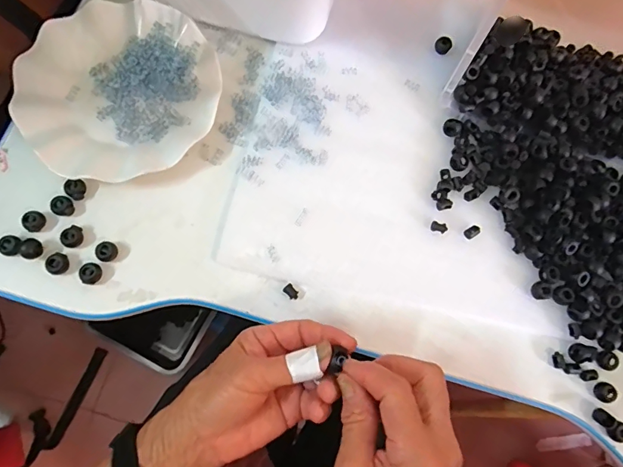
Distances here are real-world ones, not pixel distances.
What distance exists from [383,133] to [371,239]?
0.111m

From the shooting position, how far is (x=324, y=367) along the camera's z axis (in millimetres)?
301

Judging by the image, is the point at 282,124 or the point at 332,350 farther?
the point at 282,124

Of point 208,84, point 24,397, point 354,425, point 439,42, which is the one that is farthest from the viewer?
point 24,397

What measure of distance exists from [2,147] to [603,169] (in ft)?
1.908

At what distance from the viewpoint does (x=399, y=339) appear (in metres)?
0.388

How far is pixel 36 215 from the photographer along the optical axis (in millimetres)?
376

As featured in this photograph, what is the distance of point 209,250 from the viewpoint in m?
0.390

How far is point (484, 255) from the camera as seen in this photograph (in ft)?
1.339

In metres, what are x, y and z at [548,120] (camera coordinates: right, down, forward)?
(0.234, -0.112, 0.425)

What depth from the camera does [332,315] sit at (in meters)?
0.390

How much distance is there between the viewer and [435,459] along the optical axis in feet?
0.797

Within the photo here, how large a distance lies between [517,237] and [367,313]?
0.165 m

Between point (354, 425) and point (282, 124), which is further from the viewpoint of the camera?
point (282, 124)

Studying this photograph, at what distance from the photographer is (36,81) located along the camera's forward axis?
15.97 inches

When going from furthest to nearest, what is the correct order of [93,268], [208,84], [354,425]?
[208,84] > [93,268] > [354,425]

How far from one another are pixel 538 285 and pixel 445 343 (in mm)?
107

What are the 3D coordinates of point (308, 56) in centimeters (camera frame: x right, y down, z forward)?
(-0.3, -18.5, 44.9)

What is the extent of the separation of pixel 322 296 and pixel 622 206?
0.972 ft

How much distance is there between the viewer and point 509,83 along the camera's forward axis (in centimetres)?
41.8

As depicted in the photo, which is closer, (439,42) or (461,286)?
(461,286)

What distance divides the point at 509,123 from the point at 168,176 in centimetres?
33.8

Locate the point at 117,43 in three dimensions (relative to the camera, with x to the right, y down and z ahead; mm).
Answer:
(-193, -189, 428)
